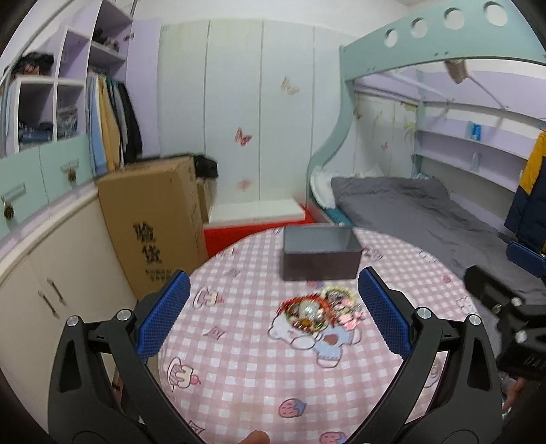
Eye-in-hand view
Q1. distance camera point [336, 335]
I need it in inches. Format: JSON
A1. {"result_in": 9.9}

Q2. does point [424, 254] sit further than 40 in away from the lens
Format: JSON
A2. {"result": false}

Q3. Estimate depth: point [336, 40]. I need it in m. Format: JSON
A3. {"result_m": 1.212}

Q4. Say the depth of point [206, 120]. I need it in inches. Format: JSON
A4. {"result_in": 52.0}

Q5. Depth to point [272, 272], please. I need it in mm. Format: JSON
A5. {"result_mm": 391}

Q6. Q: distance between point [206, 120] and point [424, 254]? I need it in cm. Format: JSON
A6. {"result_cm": 143.7}

